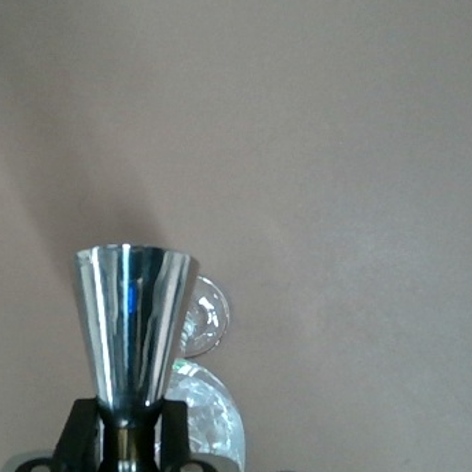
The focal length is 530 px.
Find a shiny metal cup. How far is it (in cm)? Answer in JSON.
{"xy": [135, 287], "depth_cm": 14.2}
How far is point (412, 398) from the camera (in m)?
0.40
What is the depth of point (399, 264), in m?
0.36
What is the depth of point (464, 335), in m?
0.38
